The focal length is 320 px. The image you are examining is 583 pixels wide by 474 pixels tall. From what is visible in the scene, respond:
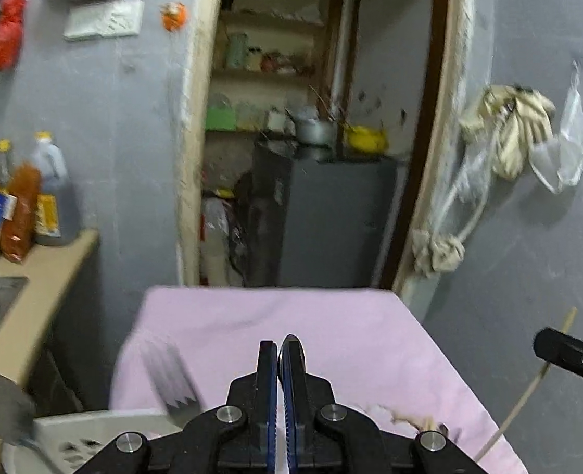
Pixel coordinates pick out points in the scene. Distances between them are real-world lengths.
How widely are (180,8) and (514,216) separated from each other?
3.184 ft

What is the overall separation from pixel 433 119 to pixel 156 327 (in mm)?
922

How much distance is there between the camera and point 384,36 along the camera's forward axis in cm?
135.4

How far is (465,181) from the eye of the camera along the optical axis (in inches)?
29.61

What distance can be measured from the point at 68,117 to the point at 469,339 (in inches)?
49.56

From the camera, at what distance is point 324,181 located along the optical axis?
1196mm

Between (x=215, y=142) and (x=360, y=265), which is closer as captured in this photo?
(x=360, y=265)

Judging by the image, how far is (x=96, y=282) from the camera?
722mm

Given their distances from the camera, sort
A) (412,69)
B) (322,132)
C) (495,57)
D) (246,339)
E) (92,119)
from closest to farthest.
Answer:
(246,339)
(92,119)
(495,57)
(412,69)
(322,132)

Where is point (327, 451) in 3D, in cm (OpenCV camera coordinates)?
(0.9, 5.0, 6.2)

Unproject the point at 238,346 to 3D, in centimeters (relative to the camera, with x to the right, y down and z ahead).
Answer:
(-7.0, 14.4, 40.3)

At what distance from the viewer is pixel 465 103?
0.808 meters

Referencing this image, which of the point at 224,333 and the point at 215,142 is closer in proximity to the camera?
the point at 224,333

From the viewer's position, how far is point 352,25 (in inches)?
64.08

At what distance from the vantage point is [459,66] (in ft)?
2.512

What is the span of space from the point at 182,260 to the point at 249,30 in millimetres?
1659

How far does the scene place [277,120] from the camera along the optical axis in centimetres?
187.7
